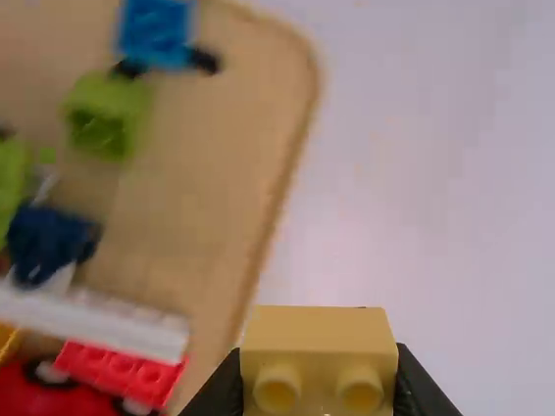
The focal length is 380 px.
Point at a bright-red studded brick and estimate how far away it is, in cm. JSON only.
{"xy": [122, 371], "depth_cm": 21.2}
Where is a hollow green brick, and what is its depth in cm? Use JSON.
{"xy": [104, 119], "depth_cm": 19.2}
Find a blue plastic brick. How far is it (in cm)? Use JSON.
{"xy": [155, 31], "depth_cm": 19.0}
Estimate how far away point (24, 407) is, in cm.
20.1
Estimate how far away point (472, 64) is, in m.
0.26
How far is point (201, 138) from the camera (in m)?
0.22
